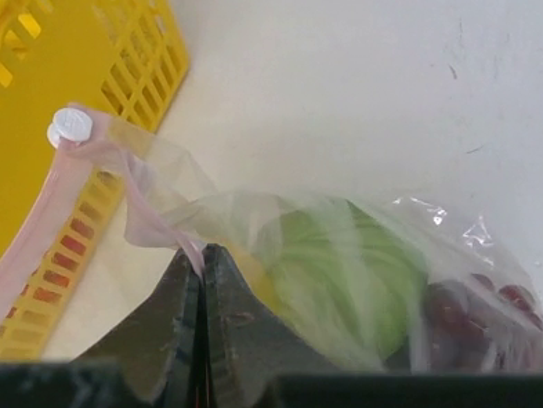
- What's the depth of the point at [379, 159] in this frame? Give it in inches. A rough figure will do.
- Around 18 inches
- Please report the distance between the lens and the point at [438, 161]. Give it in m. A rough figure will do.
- Around 0.46 metres
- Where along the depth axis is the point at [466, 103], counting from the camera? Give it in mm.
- Around 469 millimetres
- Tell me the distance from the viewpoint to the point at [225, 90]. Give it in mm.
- Around 520 millimetres
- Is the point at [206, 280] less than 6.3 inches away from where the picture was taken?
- Yes
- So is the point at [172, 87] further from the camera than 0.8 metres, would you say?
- No
